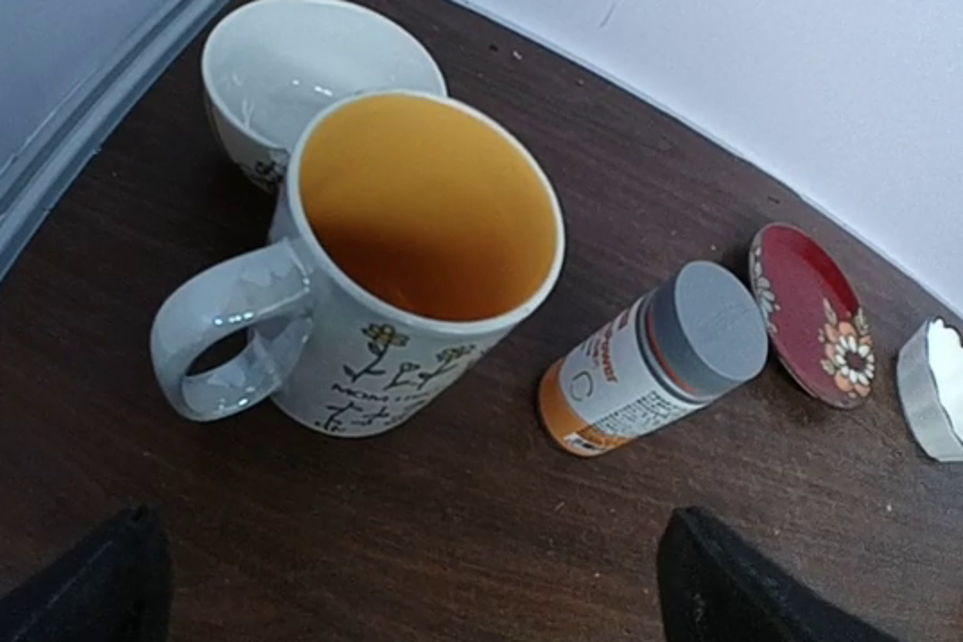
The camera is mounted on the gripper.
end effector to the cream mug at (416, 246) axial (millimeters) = 165
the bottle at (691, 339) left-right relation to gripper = right
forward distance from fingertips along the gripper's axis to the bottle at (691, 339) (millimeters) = 103
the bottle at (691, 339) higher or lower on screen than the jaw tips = higher
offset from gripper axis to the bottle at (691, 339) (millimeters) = right by 98 and down by 29
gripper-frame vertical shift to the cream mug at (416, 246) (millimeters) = down by 21
